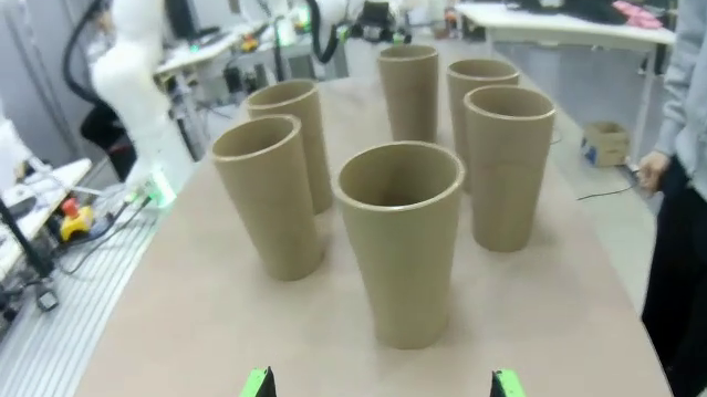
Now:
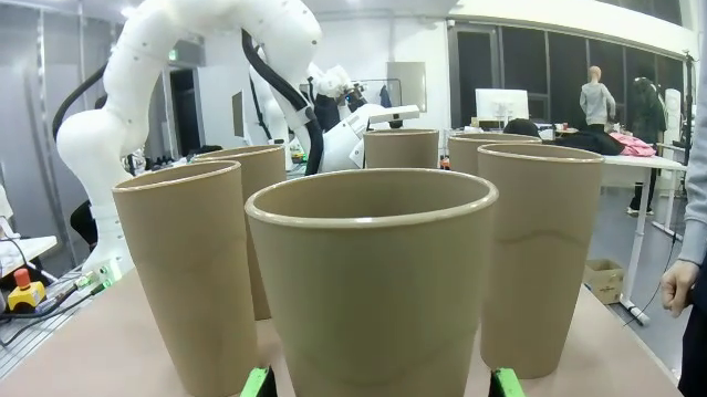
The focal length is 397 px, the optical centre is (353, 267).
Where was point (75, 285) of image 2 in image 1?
[125, 202]
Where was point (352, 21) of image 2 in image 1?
out of view
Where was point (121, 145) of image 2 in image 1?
[149, 71]
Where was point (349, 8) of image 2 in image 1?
out of view
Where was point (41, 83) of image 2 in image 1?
[24, 11]
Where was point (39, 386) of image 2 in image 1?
[150, 299]
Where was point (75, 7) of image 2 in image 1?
out of view
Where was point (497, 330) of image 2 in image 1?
[484, 220]
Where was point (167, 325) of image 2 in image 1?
[261, 238]
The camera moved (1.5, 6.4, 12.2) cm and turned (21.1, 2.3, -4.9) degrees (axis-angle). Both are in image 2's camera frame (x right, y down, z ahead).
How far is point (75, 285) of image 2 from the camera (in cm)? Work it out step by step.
Same point in image 1: (125, 202)
Lens distortion: too large to triangulate
Depth ≈ 69.3 cm
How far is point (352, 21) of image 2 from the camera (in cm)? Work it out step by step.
Same point in image 1: out of view, so can't triangulate
Depth ≈ 517.3 cm
